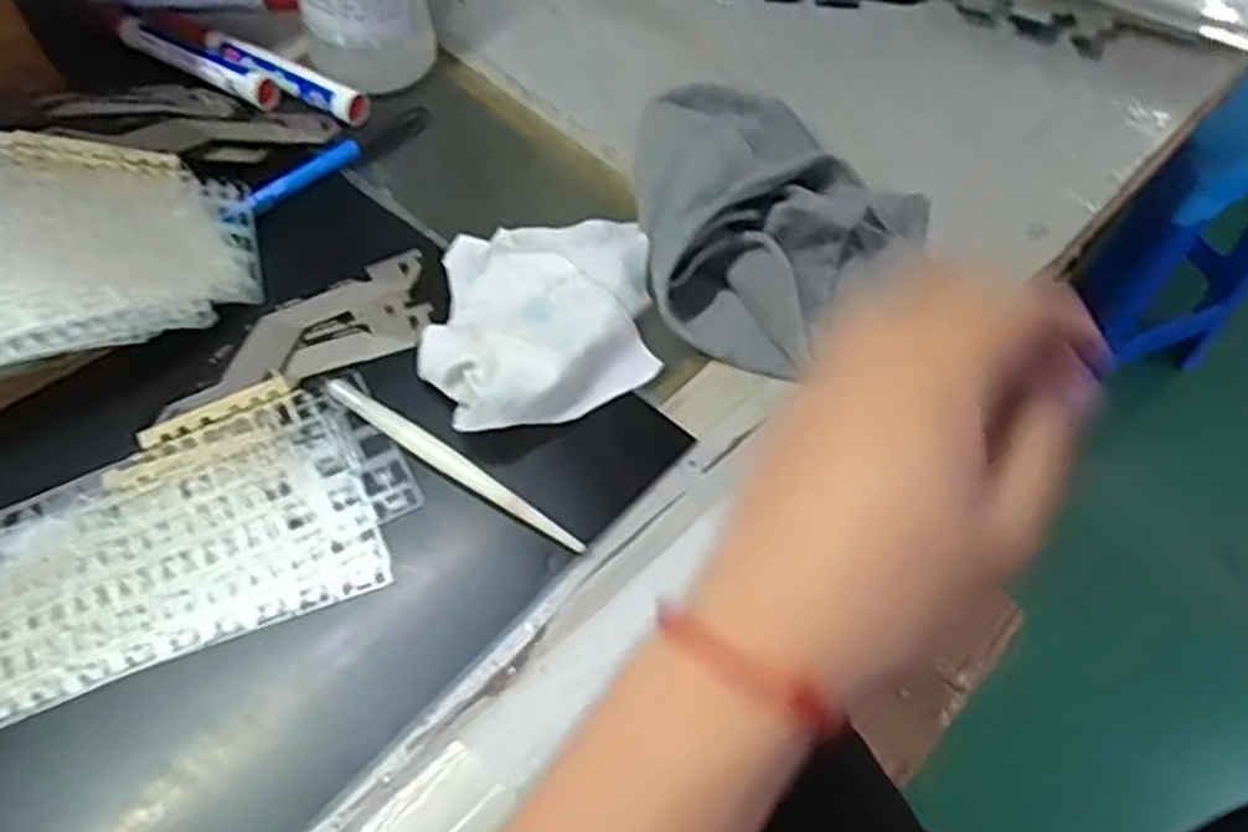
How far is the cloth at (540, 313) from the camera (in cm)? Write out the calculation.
Edge pixels: (417, 362), (663, 364)
True span parallel to the image plane ≈ 11.0 cm
Span in the image = √((663 − 417)² + (364 − 362)²) = 246 px
Focal length ≈ 850 px
Distance = focal length × true span / span in the image = 850 × 11.0 / 246 = 38.0 cm
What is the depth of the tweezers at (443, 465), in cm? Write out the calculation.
Edge pixels: (325, 379), (583, 552)
True span parallel to the image plane ≈ 12.9 cm
Span in the image = √((583 − 325)² + (552 − 379)²) = 311 px
Distance = focal length × true span / span in the image = 850 × 12.9 / 311 = 35.3 cm
